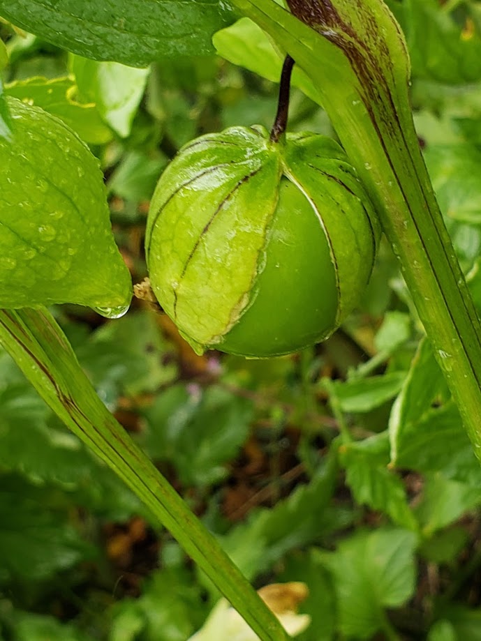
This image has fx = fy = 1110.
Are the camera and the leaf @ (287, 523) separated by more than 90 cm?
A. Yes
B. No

B

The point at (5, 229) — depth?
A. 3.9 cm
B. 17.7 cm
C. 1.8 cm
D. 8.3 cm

B

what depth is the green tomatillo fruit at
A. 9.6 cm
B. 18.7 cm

B

